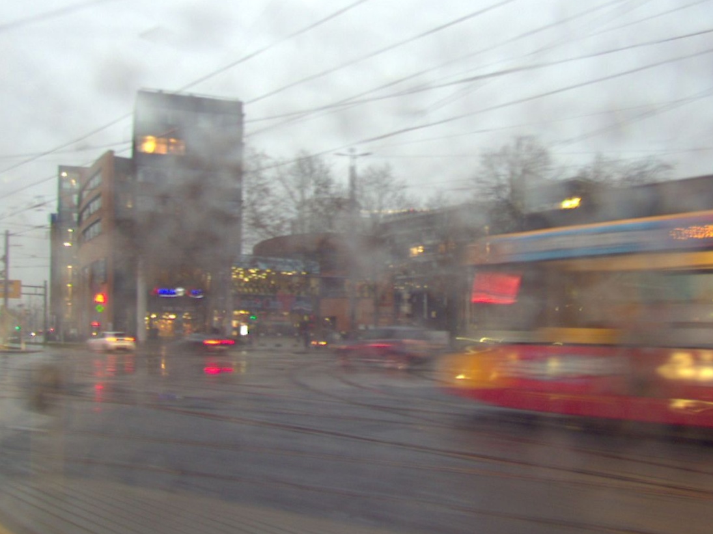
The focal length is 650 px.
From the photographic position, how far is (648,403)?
872cm

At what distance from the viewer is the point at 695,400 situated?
8.36 metres

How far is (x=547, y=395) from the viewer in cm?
975

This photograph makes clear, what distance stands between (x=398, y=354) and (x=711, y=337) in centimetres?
1704

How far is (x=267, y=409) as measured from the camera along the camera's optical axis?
11.8 metres

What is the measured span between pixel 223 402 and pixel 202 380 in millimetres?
6316

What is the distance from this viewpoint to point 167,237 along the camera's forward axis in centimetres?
5687

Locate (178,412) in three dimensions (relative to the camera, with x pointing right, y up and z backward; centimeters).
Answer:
(-316, -249, -1116)

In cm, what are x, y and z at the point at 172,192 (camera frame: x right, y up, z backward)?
(-1652, 642, -5768)

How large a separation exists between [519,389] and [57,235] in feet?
67.4

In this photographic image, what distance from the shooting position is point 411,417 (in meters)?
10.9

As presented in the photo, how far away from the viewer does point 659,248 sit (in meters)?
8.87

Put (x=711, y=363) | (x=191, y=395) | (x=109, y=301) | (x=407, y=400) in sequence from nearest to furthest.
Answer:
(x=711, y=363) < (x=407, y=400) < (x=191, y=395) < (x=109, y=301)

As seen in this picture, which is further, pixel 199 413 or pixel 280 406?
pixel 280 406

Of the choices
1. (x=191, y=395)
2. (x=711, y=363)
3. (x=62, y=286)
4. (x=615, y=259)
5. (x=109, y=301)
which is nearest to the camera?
(x=711, y=363)

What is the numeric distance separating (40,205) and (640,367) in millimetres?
19685

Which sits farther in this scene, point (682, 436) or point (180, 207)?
point (180, 207)

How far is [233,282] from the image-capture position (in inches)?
2331

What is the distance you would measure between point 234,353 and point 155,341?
39916mm

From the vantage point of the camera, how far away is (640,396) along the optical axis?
28.9 ft

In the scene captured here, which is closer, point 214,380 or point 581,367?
point 581,367

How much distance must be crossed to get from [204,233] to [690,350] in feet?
163

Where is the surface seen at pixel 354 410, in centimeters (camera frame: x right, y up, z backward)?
(-5, -250, -1151)
